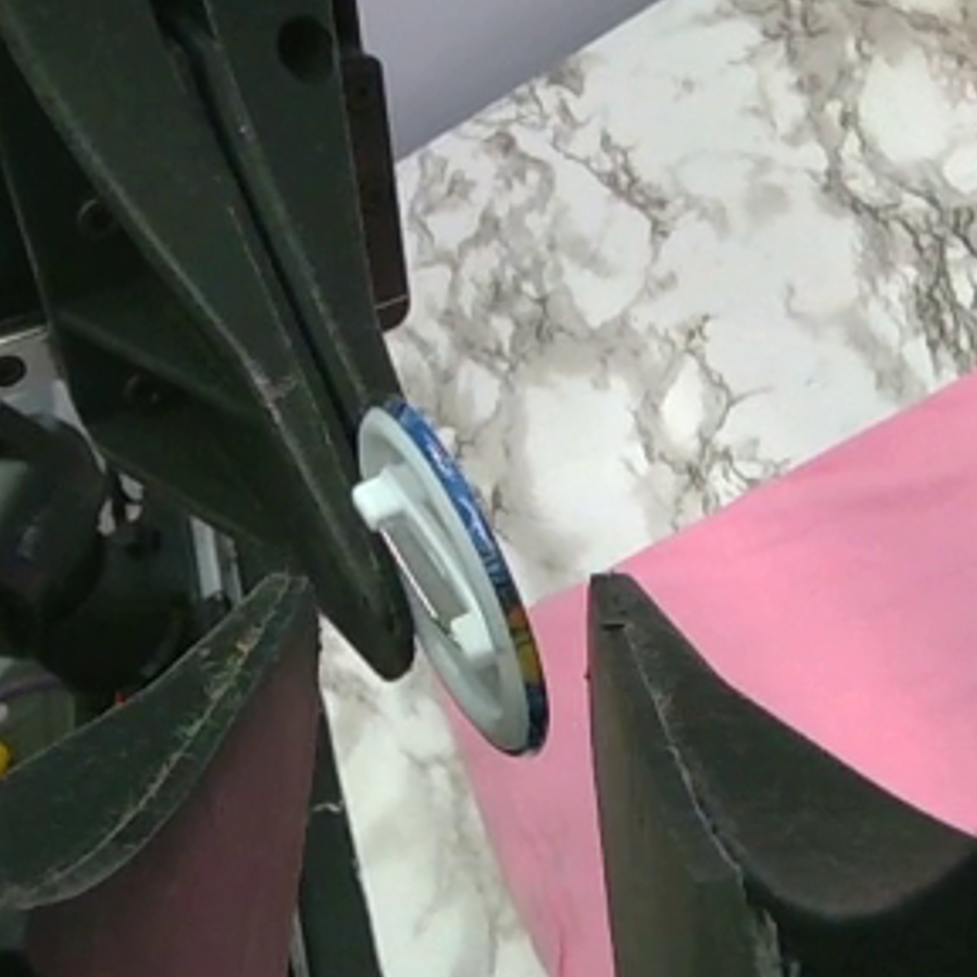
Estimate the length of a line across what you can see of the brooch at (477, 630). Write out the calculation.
Real span ≈ 4.3 cm
Endpoints: (371, 408), (535, 751)
Apparent span = √((535 − 371)² + (751 − 408)²) = 380 px
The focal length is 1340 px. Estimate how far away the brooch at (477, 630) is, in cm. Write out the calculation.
Distance from the camera = focal length × real span ÷ apparent span = 1340 × 4.3 ÷ 380 = 15.2 cm
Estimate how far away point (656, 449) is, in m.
0.561
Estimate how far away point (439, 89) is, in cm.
80.0
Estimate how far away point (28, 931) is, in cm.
5.8
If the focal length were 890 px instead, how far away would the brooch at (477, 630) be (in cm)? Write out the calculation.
Distance from the camera = focal length × real span ÷ apparent span = 890 × 4.3 ÷ 380 = 10.1 cm
